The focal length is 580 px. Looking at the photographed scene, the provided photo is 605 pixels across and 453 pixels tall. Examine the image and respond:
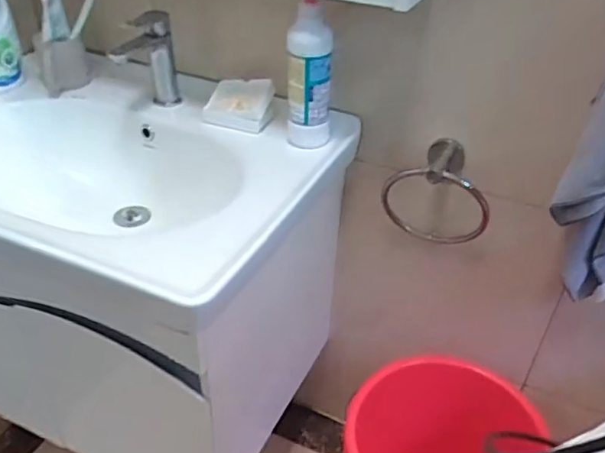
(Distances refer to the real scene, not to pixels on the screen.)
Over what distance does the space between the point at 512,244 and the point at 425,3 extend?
0.402 metres

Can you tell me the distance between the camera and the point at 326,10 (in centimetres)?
80.7

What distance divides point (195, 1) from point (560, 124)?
22.85 inches

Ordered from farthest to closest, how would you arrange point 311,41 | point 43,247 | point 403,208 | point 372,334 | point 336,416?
point 336,416
point 372,334
point 403,208
point 311,41
point 43,247

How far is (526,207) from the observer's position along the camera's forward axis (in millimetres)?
922

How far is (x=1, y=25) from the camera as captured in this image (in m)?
1.034

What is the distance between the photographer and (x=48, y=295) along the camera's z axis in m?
0.781

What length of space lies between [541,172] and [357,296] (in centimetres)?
45.1

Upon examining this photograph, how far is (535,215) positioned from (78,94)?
806 mm

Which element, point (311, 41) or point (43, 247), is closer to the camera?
point (43, 247)

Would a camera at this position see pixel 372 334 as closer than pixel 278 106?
No

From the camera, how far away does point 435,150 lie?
0.946 meters

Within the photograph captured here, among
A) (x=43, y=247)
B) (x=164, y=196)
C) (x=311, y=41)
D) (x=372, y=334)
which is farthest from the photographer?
(x=372, y=334)

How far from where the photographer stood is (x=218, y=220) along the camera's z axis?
1023 mm

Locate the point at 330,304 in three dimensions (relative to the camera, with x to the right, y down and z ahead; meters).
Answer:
(0.057, 0.159, 1.177)

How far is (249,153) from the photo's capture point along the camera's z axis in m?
0.998

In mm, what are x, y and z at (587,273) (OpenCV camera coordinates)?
(430, 71, 866)

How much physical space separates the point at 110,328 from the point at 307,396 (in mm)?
752

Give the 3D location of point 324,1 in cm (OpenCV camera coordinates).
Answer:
(3.0, -30.0, 78.8)

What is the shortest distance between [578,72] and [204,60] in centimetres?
61.7

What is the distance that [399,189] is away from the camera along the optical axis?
0.931 meters

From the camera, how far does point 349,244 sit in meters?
1.126

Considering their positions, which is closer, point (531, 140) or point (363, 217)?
point (531, 140)
